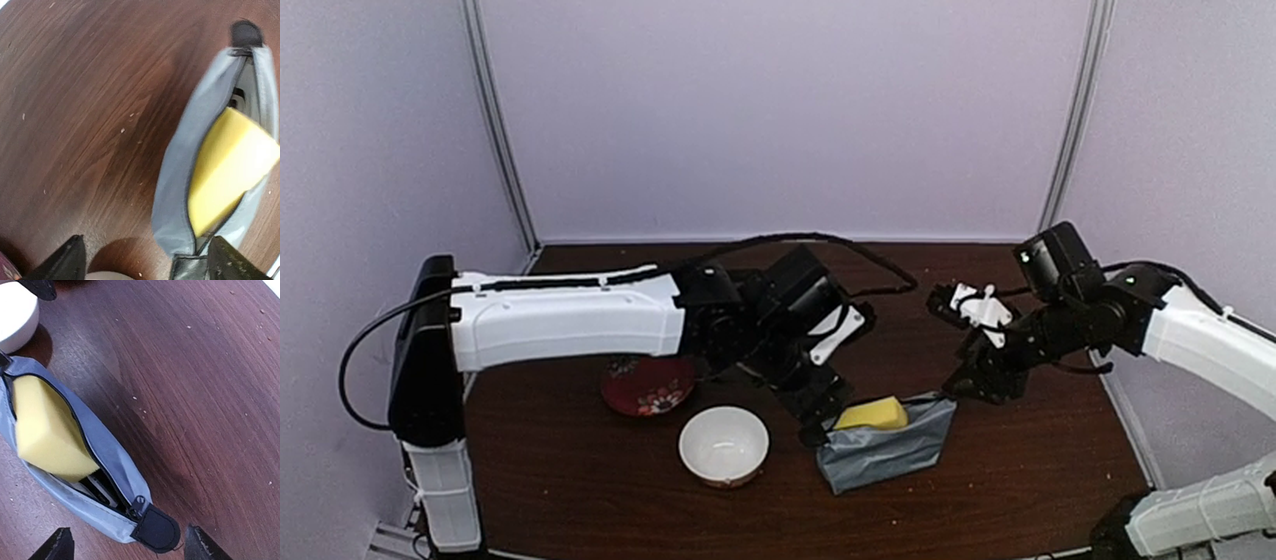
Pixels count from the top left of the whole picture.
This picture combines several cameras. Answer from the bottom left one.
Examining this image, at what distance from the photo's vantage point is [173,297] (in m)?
0.335

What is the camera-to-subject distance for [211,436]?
0.279 meters

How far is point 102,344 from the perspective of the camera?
0.968ft

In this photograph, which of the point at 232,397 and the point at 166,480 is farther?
the point at 232,397

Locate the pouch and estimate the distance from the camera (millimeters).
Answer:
(109,455), 163 millimeters

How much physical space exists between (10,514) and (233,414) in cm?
32.6

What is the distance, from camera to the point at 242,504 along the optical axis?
0.260 metres

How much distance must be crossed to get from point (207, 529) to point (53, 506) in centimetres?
19.3

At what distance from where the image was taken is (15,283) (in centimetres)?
23.6

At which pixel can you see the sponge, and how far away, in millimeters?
(48, 429), 133 millimeters

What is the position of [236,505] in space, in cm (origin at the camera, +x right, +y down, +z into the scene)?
(13.1, 11.3, 25.9)

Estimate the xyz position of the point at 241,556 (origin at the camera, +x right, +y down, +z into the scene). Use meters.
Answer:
(0.143, 0.187, 0.241)

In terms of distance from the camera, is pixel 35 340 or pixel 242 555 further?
pixel 35 340

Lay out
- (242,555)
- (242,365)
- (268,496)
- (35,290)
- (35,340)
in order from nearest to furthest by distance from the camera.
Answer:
1. (35,290)
2. (242,555)
3. (268,496)
4. (35,340)
5. (242,365)

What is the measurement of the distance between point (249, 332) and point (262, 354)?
0.046 metres

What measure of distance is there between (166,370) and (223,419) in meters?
0.103

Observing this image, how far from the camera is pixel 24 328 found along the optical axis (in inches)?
9.07

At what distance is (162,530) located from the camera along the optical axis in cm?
15.0

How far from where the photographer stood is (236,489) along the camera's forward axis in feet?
0.866
